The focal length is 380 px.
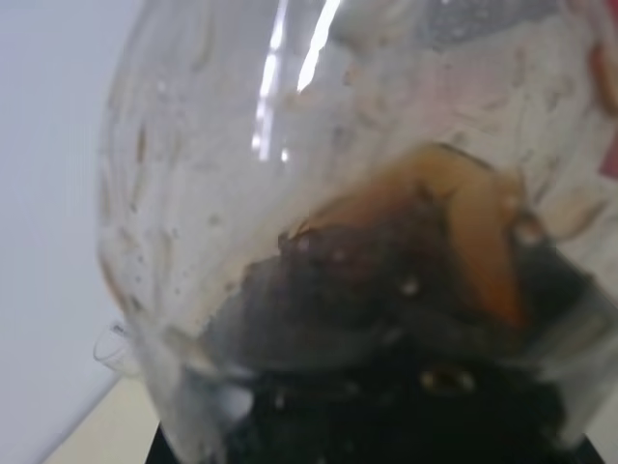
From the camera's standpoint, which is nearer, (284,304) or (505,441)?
(505,441)

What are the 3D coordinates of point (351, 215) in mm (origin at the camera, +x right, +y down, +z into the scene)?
(26, -11, 214)

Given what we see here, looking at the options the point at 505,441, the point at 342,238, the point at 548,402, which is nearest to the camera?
the point at 505,441

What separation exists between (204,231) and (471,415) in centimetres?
22.9

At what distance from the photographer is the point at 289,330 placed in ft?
0.44

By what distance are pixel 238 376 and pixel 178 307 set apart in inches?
8.66

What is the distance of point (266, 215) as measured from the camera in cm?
25.2

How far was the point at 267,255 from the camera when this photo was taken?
0.24m

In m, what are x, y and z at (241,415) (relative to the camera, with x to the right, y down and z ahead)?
(-0.010, 0.030, 0.063)

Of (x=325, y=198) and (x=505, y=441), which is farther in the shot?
(x=325, y=198)

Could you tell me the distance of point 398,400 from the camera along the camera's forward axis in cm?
6.3

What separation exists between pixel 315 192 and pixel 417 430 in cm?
19.2

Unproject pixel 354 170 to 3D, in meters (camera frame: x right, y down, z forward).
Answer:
(0.031, -0.041, 0.237)

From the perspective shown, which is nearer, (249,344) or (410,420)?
(410,420)

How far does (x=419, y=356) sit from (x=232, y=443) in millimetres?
36

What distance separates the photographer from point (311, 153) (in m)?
0.24

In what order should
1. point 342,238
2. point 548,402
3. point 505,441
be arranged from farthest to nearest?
1. point 342,238
2. point 548,402
3. point 505,441

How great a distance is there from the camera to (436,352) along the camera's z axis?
0.07 m

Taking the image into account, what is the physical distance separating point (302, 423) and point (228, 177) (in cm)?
21.7

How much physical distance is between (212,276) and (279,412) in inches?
8.29

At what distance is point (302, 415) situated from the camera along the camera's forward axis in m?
0.06

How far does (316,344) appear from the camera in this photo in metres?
0.12

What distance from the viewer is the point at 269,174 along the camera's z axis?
0.827 ft
